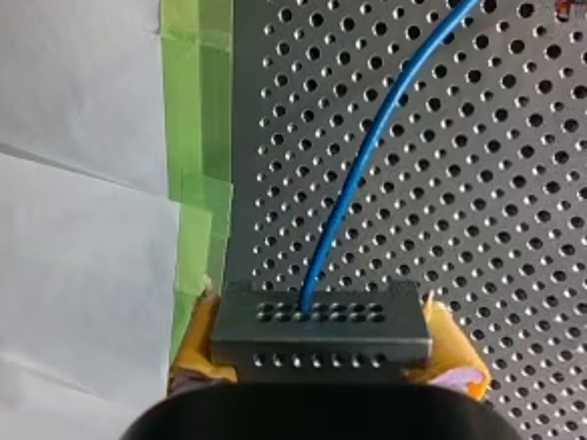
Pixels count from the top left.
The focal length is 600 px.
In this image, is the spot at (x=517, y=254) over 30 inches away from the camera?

no

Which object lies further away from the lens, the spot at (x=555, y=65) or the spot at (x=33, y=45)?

spot at (x=33, y=45)

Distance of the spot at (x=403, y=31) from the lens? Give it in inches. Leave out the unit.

14.3

